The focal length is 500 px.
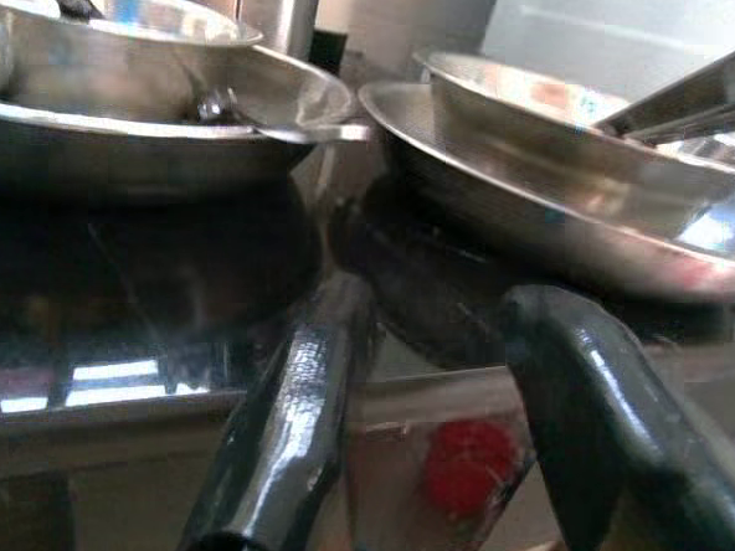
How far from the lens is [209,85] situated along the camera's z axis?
18.6 centimetres

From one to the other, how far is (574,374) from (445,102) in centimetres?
14.8

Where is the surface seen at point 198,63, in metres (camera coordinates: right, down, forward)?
(-0.059, -0.074, 0.175)

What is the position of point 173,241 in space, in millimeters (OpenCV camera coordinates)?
(-55, -10, 140)

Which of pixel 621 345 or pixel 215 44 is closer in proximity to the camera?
pixel 621 345

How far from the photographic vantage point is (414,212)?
20.1 centimetres

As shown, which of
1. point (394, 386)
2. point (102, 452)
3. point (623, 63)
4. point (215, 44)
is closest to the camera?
point (102, 452)

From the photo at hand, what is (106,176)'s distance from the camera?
12.1 centimetres

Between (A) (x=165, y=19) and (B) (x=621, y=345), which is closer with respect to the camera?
(B) (x=621, y=345)

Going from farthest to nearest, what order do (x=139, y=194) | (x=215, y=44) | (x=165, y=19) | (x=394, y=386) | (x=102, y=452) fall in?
(x=165, y=19) > (x=215, y=44) > (x=139, y=194) > (x=394, y=386) > (x=102, y=452)

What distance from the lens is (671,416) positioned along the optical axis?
5.8 centimetres

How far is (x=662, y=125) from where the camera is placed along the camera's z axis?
15.1 cm

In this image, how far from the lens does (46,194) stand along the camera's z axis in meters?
0.125

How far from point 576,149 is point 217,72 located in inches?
5.14

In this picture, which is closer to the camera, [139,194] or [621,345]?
[621,345]

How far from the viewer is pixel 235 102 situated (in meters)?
0.208

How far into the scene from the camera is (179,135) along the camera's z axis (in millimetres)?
117

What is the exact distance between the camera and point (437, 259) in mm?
171

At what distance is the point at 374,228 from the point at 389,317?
55 mm

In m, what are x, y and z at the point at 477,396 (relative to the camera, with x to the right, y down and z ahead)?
(0.026, 0.029, 0.119)

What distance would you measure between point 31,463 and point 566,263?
153 mm

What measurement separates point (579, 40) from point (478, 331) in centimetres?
36.1

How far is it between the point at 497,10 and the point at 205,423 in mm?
500
